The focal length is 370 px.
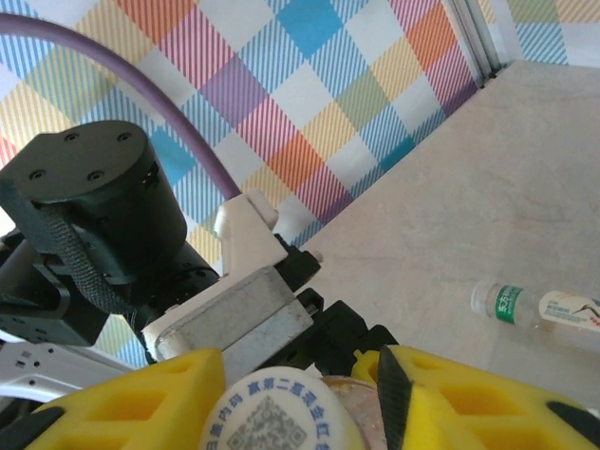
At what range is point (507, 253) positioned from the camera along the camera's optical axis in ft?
1.560

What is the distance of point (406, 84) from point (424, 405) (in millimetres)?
755

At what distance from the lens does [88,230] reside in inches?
5.97

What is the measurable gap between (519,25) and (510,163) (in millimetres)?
263

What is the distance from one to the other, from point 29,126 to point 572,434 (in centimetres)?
68.6

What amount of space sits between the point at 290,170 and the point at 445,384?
674 millimetres

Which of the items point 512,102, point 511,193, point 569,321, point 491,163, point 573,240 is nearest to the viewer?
point 569,321

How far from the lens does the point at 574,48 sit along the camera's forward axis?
57.9 cm

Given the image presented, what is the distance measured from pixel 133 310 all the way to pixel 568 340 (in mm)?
396

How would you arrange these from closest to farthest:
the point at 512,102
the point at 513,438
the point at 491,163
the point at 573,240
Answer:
the point at 513,438 < the point at 573,240 < the point at 491,163 < the point at 512,102

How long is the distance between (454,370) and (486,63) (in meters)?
0.829

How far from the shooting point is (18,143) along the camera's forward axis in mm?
551

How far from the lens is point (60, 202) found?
0.142 metres

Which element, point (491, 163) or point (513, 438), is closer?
point (513, 438)

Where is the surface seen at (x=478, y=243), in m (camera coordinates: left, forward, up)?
(-0.244, 0.509, -0.025)

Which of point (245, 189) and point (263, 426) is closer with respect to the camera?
point (263, 426)

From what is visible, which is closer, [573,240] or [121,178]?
[121,178]

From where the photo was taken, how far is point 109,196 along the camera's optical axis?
0.485ft

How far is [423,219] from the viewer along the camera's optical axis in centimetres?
59.6

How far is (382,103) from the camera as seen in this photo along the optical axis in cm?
73.1

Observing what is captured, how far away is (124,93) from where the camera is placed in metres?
0.570

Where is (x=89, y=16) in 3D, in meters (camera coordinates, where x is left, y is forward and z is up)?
(0.294, 0.513, 0.291)

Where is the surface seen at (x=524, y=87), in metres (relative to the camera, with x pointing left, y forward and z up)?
(-0.385, 0.639, 0.235)
